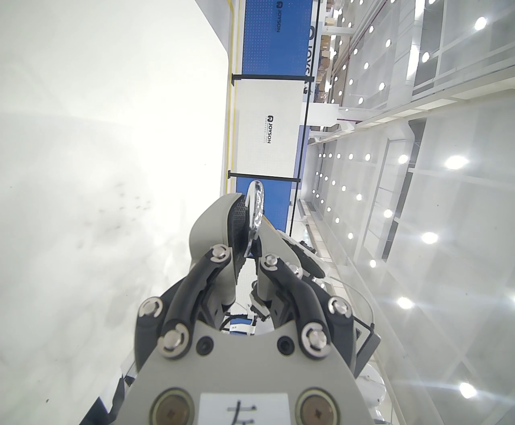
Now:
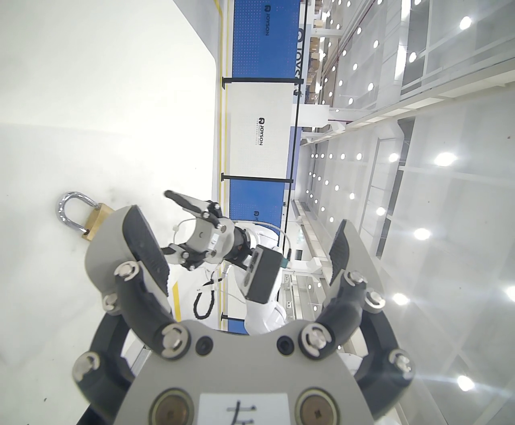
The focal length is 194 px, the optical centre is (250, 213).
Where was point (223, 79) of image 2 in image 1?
[232, 76]
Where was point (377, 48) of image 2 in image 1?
[389, 47]
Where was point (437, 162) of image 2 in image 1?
[448, 165]
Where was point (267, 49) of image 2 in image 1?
[278, 46]
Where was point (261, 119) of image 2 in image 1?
[270, 117]
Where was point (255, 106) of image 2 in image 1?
[264, 104]
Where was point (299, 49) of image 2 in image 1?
[310, 47]
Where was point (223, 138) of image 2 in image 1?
[231, 135]
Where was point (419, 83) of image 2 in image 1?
[431, 84]
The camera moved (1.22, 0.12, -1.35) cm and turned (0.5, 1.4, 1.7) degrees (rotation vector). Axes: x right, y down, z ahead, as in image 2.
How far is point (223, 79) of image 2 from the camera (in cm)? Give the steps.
Match in image 1: (232, 76)
Lens distortion: small
With the camera's turn undone = (232, 76) rotated by (-0.5, -1.4, -1.7) degrees = (223, 79)
Parallax in x = 223 − 223 = 0 px, too small to triangulate
Depth ≈ 275.0 cm
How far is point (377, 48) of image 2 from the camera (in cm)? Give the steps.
Match in image 1: (389, 47)
Lens distortion: too large to triangulate
Depth ≈ 579.0 cm
